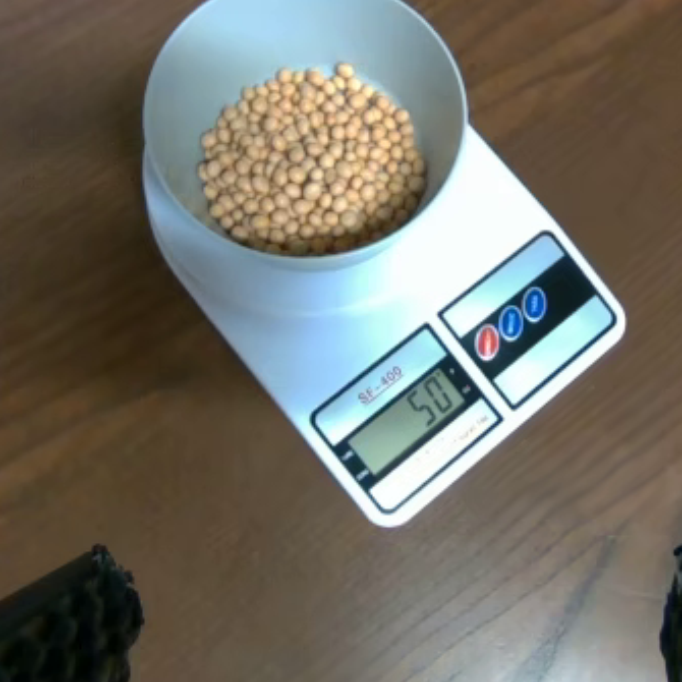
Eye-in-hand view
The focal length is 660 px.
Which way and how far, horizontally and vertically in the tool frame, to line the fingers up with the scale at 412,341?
Right: 0.2 centimetres / down: 4.8 centimetres
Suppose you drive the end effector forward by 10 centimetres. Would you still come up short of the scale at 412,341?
Yes
